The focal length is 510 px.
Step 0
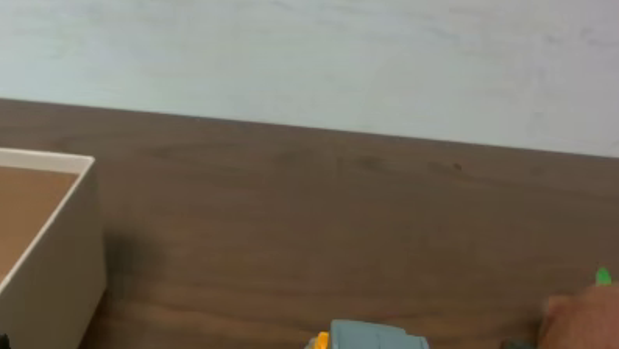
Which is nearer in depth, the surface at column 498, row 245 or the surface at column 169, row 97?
surface at column 498, row 245
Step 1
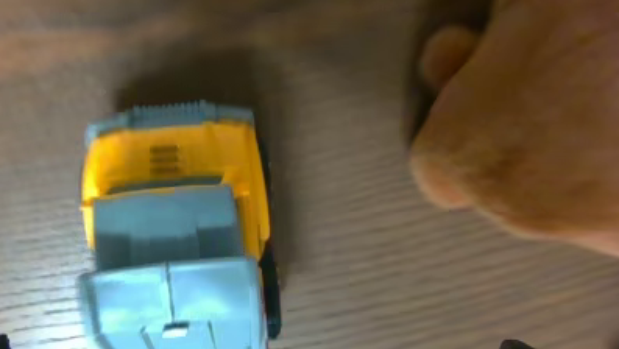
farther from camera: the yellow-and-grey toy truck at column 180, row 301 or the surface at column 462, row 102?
surface at column 462, row 102
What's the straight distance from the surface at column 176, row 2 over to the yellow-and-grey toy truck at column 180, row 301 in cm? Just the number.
11.2
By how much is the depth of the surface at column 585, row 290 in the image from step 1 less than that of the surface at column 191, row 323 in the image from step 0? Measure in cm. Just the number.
9.2
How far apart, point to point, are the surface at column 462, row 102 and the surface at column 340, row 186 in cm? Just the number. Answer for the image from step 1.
5.7
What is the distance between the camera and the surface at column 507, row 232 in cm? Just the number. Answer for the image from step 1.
21.7
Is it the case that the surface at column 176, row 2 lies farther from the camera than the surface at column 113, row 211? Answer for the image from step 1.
yep
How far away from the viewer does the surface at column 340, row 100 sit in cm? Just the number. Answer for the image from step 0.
59.9
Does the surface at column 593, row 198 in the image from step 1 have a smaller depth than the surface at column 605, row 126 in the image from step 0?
yep
